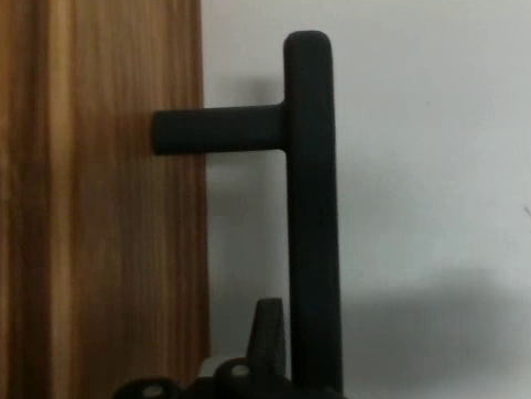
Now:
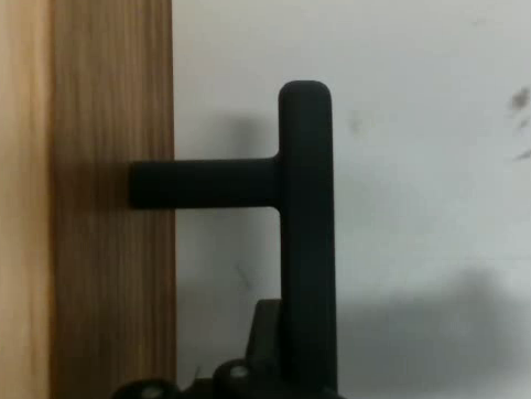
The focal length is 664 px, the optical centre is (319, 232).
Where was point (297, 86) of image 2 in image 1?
moved
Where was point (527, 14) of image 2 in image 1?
out of view
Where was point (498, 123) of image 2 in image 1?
out of view
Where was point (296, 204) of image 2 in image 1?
moved
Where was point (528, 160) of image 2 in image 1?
out of view
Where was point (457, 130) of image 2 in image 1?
out of view
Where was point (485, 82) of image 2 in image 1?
out of view
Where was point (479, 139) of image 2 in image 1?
out of view
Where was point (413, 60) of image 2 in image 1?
out of view
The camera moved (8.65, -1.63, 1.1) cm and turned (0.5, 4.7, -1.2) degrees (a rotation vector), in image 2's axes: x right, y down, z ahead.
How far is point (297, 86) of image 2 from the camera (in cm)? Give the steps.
Match in image 1: it moved, so can't triangulate
Depth ≈ 17.7 cm
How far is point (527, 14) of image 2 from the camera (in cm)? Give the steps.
Match in image 1: out of view, so can't triangulate
Depth ≈ 24.7 cm
